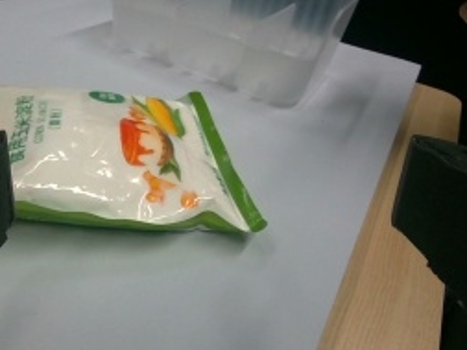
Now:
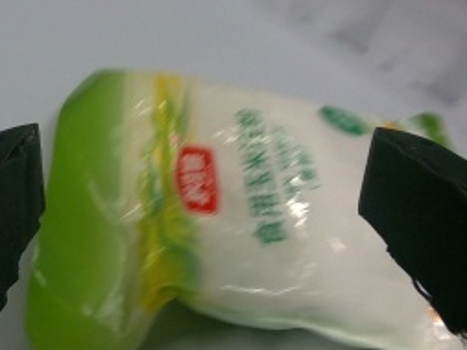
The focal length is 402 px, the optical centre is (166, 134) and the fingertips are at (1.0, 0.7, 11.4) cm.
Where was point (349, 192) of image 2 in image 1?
[86, 129]
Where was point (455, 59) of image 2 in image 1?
[231, 62]
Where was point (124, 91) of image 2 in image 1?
out of view
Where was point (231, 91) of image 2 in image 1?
[18, 87]
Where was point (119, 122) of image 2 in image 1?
out of view
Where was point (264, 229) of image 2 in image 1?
[13, 155]
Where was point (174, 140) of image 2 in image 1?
out of view
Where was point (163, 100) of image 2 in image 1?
out of view
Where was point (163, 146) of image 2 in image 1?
out of view
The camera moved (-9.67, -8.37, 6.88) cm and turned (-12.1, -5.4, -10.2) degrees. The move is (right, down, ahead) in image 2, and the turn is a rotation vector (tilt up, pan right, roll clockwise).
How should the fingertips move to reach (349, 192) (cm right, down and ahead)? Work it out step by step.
In image 1: (86, 129)
Lens distortion: small
With the camera's turn undone = (86, 129) rotated by (12.1, 5.4, 10.2) degrees = (133, 33)
Disparity in x = 133 - 349 = -216 px
Pixels from centre = 133 - 166 = -33 px
Depth = (focal length × move right - pixels from centre × move ahead) / disparity = (402 × (-9.67) - (-33) × 6.88) / (-216) = (-3887.34 - (-227.04)) / (-216) = -3660.3 / (-216) = 16.9 cm
Right of the camera = (x - centre x) × depth / focal length = (349 - 166) × 16.9 / 402 = 7.7 cm
Down from the camera = (y - centre y) × depth / focal length = (192 - 134) × 16.9 / 402 = 2.4 cm
From the fingertips = (right, down, depth) - fingertips = (7.7, 2.4, 16.9) - (1.0, 0.7, 11.4) = (6.7, 1.7, 5.5) cm
Between the fingers? no
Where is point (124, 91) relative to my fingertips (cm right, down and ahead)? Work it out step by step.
In image 1: out of view, so can't triangulate
Estimated depth ≈ 20.3 cm
Right of the camera = (x - centre x) × depth / focal length = (124 - 166) × 20.3 / 402 = -2.1 cm
Down from the camera = (y - centre y) × depth / focal length = (91 - 134) × 20.3 / 402 = -2.2 cm
From the fingertips = (right, down, depth) - fingertips = (-2.1, -2.2, 20.3) - (1.0, 0.7, 11.4) = (-3.1, -2.9, 8.9) cm
Between the fingers? no
